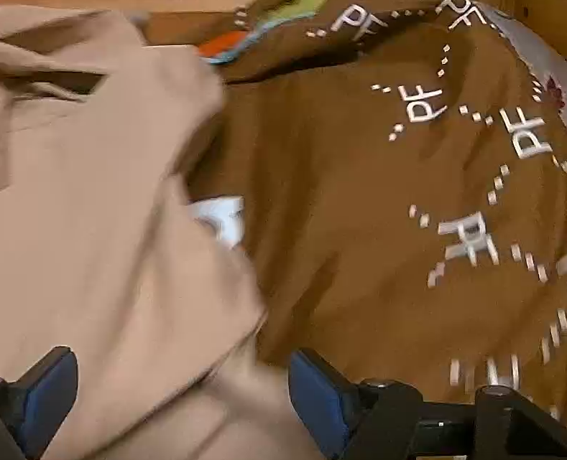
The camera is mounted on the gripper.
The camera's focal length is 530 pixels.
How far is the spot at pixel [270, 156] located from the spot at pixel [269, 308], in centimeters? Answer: I'd say 12.0 centimeters.
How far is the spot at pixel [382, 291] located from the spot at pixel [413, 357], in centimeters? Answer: I'd say 4.3 centimeters.
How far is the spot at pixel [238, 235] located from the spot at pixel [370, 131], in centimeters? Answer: I'd say 10.5 centimeters.
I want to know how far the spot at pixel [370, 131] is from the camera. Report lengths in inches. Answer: I'd estimate 13.1 inches.
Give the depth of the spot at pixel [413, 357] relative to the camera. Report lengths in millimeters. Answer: I'd say 233 millimeters.
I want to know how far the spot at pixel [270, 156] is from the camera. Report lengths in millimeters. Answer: I'd say 362 millimeters.
